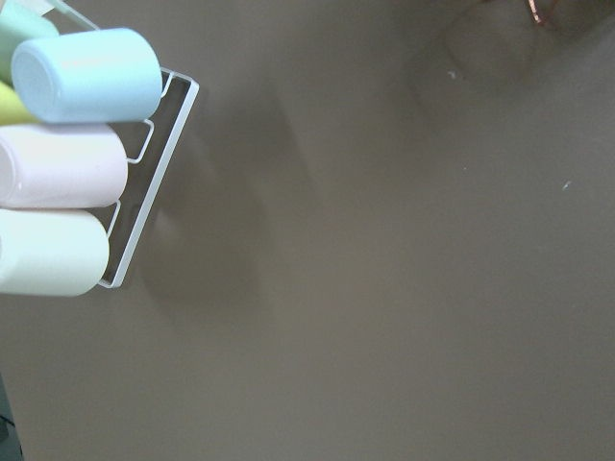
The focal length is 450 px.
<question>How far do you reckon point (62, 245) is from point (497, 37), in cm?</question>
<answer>38.9</answer>
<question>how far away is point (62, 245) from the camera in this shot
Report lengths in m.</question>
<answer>0.257</answer>
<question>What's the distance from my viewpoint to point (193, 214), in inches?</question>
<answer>16.6</answer>
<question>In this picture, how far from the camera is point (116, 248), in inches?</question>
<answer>17.0</answer>
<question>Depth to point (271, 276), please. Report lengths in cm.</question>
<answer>40.4</answer>
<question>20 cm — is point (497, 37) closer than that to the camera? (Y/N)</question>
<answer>N</answer>
